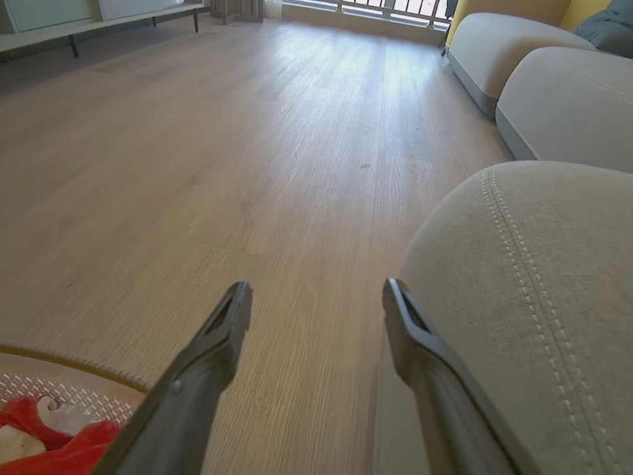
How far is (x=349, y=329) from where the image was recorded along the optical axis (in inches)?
21.29

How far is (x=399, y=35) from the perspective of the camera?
274.6 centimetres

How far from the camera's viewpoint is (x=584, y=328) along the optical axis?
0.150 m

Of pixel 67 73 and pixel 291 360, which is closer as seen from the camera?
pixel 291 360

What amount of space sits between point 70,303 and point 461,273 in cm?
58.1

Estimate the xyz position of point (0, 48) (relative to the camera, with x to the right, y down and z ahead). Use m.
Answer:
(-0.999, -0.600, 0.971)

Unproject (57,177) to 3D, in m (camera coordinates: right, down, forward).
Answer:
(-0.622, -0.143, 0.766)

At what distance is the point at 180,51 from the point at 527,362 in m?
2.045

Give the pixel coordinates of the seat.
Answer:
[585,297]

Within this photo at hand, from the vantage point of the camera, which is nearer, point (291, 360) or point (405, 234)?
point (291, 360)

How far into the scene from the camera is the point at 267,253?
653 mm

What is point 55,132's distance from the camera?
0.931 meters

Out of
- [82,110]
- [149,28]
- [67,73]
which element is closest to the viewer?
[82,110]

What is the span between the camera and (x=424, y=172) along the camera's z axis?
981 mm

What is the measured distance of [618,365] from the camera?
0.132m

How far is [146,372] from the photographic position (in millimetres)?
448

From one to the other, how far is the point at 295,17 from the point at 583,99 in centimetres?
276.0

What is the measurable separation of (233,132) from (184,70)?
0.696 metres
